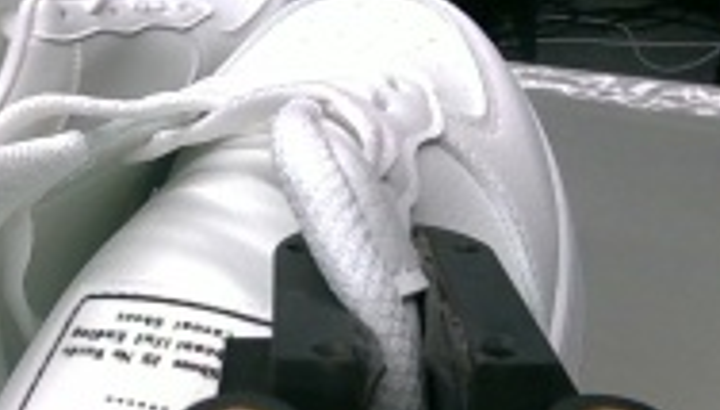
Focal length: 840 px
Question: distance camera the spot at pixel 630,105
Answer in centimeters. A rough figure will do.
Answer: 40 cm.

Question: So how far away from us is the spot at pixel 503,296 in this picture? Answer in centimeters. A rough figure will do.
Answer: 9 cm.

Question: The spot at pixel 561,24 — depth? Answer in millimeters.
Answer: 2216 mm.

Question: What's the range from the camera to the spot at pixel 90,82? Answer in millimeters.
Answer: 329 mm.

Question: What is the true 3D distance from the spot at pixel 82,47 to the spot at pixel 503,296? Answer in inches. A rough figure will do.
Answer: 11 in.

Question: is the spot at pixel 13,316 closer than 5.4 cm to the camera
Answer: No.

